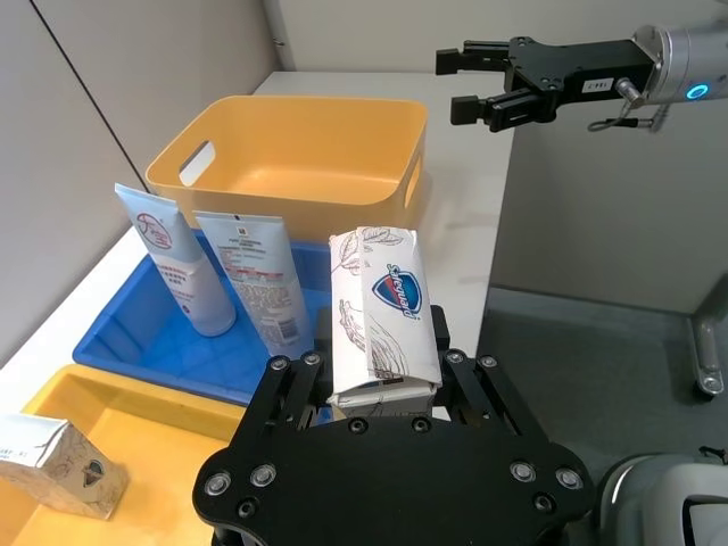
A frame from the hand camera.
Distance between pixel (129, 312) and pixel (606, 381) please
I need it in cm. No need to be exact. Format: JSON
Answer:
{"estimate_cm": 102}
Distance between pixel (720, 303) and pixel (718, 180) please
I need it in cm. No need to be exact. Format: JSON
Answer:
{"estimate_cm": 34}
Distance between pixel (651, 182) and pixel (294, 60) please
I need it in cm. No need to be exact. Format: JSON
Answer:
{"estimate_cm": 72}
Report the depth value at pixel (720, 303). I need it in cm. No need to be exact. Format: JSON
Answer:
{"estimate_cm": 100}
